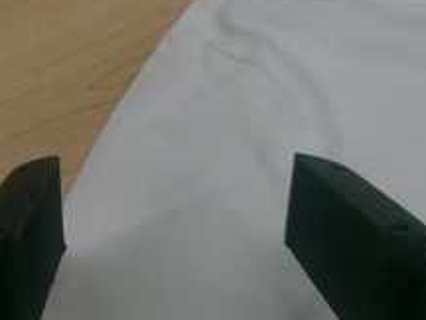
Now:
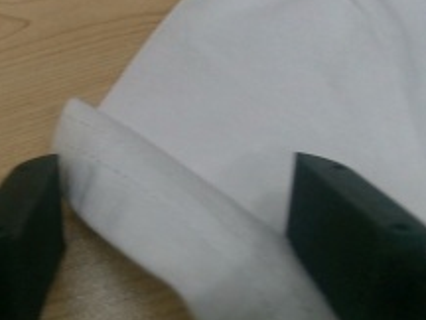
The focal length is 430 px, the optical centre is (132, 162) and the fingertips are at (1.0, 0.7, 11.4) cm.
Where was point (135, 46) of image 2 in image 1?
[91, 136]
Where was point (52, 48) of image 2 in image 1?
[18, 147]
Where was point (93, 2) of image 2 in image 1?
[52, 99]
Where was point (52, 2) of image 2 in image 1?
[16, 104]
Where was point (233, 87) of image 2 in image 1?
[174, 169]
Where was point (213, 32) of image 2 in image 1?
[156, 116]
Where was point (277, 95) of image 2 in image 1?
[211, 174]
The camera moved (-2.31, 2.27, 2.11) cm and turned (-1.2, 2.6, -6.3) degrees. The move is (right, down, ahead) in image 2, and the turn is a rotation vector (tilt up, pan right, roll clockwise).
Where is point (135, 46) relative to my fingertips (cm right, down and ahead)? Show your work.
Match in image 1: (91, 136)
Lens distortion: small
Without the rotation = (91, 136) rotated by (1.2, -2.6, 6.3) degrees = (75, 121)
Parallax in y = 121 - 46 = 75 px
Pixels from centre = 121 - 162 = -41 px
Depth = (focal length * move down - pixels from centre * move ahead) / parallax = (430 * 2.27 - (-41) * 2.11) / 75 = (976.1 - (-86.51)) / 75 = 1062.61 / 75 = 14.2 cm
Right of the camera = (x - centre x) * depth / focal length = (135 - 132) * 14.2 / 430 = 0.1 cm
Down from the camera = (y - centre y) * depth / focal length = (46 - 162) * 14.2 / 430 = -3.8 cm
From the fingertips = (right, down, depth) - fingertips = (0.1, -3.8, 14.2) - (1.0, 0.7, 11.4) = (-0.9, -4.5, 2.8) cm
Is that point where the fingertips would close? no
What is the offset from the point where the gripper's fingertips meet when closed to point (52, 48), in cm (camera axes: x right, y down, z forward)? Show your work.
Match in image 1: (18, 147)
Lens distortion: small
Without the rotation = (18, 147) rotated by (1.2, -2.6, 6.3) degrees = (0, 124)
Parallax in y = 124 - 48 = 76 px
Pixels from centre = 124 - 162 = -38 px
Depth = (focal length * move down - pixels from centre * move ahead) / parallax = (430 * 2.27 - (-38) * 2.11) / 76 = (976.1 - (-80.18)) / 76 = 1056.28 / 76 = 13.9 cm
Right of the camera = (x - centre x) * depth / focal length = (52 - 132) * 13.9 / 430 = -2.6 cm
Down from the camera = (y - centre y) * depth / focal length = (48 - 162) * 13.9 / 430 = -3.7 cm
From the fingertips = (right, down, depth) - fingertips = (-2.6, -3.7, 13.9) - (1.0, 0.7, 11.4) = (-3.6, -4.4, 2.5) cm
Is that point where the fingertips would close? no
